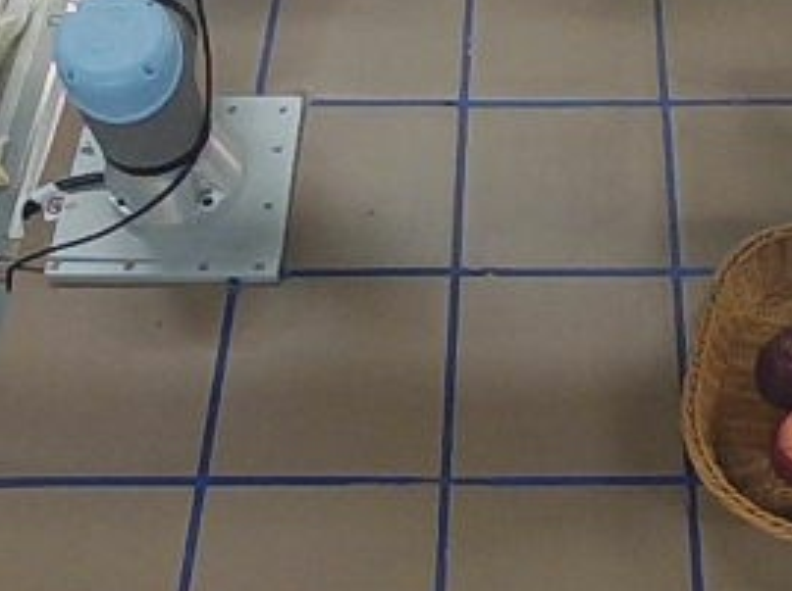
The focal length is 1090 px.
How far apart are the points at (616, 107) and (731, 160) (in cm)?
15.3
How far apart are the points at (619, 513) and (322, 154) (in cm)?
54.9
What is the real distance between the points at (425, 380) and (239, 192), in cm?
31.2
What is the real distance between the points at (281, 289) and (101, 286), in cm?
19.2
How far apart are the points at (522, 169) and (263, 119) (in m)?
0.310
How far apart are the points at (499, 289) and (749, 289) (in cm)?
26.6
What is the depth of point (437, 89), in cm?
131.0
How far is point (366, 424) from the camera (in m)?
1.092
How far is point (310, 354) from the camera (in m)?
1.137
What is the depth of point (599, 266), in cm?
118.5
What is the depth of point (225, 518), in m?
1.047
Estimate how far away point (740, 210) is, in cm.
122.2
